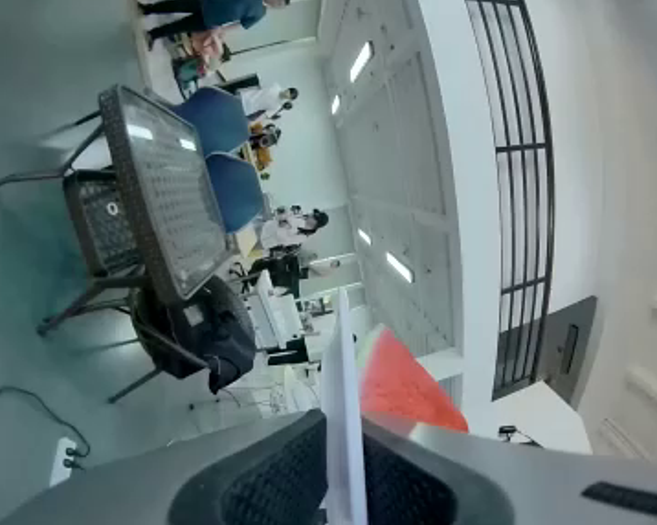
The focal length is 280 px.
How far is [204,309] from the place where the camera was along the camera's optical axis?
3.506 feet

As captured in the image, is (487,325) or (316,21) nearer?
(487,325)

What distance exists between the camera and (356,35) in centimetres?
384.1

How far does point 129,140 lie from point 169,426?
1390mm

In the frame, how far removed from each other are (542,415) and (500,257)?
208.9 centimetres

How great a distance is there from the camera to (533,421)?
8.342 feet

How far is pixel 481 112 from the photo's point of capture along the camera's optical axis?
200.4 centimetres

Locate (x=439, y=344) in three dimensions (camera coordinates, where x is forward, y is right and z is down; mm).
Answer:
(3853, 1652, 1206)

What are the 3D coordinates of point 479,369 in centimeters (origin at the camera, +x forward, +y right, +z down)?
(276.5, 170.6, 119.7)

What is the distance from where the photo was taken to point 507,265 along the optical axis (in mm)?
2616

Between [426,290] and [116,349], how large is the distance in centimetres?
381.7

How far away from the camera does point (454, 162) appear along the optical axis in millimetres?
2114

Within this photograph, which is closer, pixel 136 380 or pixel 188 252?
pixel 188 252

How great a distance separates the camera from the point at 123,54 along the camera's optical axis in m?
1.642

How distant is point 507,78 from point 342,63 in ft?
13.435

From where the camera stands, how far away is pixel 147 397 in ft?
3.765

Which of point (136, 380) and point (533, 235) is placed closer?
point (136, 380)

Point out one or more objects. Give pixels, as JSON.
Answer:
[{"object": "white plate", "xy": [338, 395]}, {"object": "red watermelon", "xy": [408, 380]}]
